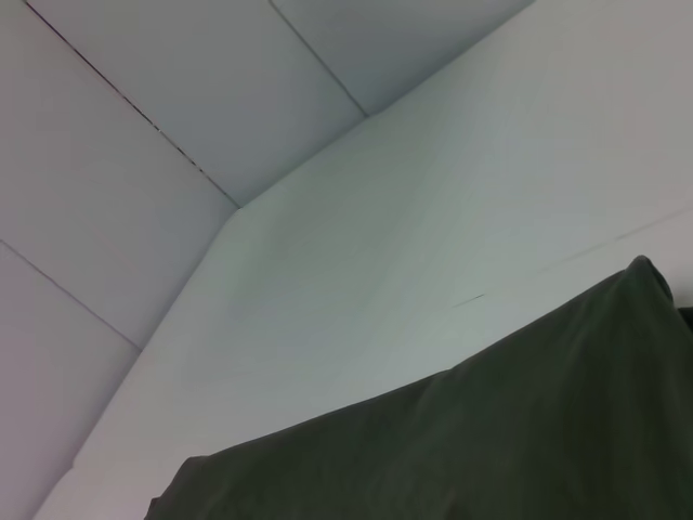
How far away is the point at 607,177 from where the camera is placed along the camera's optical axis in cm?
47.7

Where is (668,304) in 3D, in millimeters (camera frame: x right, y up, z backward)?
(160, -21, -336)

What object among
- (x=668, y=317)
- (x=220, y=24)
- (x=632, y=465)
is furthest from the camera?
(x=220, y=24)

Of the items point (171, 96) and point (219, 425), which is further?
point (171, 96)

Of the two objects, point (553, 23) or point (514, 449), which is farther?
point (553, 23)

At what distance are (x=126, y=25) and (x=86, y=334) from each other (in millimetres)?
515

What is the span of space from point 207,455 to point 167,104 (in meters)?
0.772

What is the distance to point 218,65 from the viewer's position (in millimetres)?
1104

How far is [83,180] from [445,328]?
0.844 metres

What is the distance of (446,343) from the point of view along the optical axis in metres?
0.471

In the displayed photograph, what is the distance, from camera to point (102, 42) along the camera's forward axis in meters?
1.148

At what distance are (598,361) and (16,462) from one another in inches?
33.26

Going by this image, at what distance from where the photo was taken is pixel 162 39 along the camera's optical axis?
1.103 m

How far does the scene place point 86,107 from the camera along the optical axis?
1162 mm

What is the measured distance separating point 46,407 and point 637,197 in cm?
86.0

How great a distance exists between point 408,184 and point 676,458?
0.506 metres

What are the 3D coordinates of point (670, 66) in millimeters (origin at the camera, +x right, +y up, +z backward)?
(251, 155, -523)

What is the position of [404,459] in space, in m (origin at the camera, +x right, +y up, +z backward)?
(0.032, -0.123, -0.412)

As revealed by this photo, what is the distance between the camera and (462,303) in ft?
1.619

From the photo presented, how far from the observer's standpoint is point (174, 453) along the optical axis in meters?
0.693

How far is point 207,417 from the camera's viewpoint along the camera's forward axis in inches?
27.34

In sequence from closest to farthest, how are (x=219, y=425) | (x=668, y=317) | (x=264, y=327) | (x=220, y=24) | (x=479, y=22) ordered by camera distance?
(x=668, y=317) < (x=219, y=425) < (x=264, y=327) < (x=479, y=22) < (x=220, y=24)

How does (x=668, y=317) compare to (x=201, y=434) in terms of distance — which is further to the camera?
(x=201, y=434)
